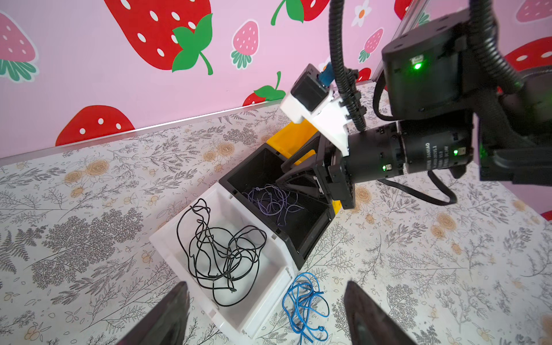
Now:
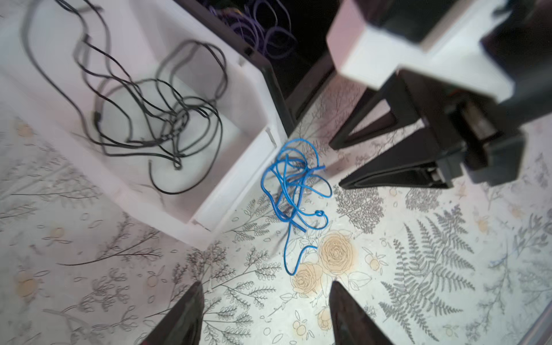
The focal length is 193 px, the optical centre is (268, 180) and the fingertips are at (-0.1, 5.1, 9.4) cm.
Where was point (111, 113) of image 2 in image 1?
[201, 257]
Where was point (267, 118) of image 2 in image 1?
[286, 262]
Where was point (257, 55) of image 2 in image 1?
[282, 232]
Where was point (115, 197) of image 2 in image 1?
[211, 316]
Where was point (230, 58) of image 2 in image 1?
[269, 235]
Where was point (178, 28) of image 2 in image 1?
[244, 218]
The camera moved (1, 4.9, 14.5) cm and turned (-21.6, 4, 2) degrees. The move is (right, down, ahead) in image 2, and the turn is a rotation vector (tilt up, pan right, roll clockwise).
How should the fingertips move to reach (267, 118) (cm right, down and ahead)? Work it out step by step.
Match in image 1: (286, 262)
Lens distortion: small, but non-square pixels can throw off triangulation
Depth by eye ≈ 16.1 cm
Right of the camera ≈ -0.1 cm
Down from the camera ≈ -4.9 cm
Offset = (right, down, depth) - fingertips = (-0.1, -4.9, 16.1) - (-0.1, 5.1, 9.4) = (0.0, -10.0, 6.7) cm
Is that point where the fingertips would close? no
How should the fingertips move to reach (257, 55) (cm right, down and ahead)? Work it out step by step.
Match in image 1: (282, 232)
Lens distortion: small, but non-square pixels can throw off triangulation
Depth by eye ≈ 14.2 cm
Right of the camera ≈ -0.8 cm
Down from the camera ≈ -8.7 cm
Offset = (right, down, depth) - fingertips = (-0.8, -8.7, 14.2) - (-0.1, 5.1, 9.4) = (-0.7, -13.8, 4.8) cm
Is that point where the fingertips would close? no
